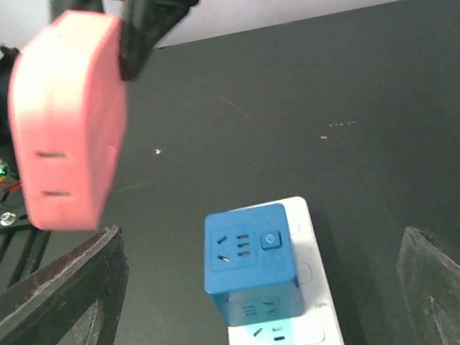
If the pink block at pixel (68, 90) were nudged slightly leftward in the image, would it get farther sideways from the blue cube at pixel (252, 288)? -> yes
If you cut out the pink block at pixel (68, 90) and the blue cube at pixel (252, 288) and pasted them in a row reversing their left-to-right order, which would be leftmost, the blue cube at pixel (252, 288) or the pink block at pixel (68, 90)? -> the blue cube
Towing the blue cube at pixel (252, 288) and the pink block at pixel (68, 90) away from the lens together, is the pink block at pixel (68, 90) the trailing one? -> yes
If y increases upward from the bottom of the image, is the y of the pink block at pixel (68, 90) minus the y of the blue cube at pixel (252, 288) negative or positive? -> positive
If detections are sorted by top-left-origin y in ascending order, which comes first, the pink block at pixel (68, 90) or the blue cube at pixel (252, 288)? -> the pink block
